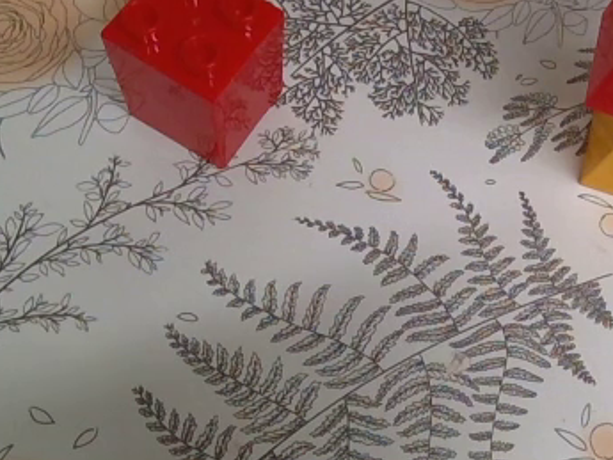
**From the camera, how far is the spot at (237,142), in cm? Tell me briefly.**
20.3 cm from the camera.

**Find the depth of the red cube at (196,50). [cm] Tell me briefly.**
Looks like 17.4 cm.

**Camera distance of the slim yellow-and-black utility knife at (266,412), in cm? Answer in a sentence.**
I don't see any slim yellow-and-black utility knife in this image.

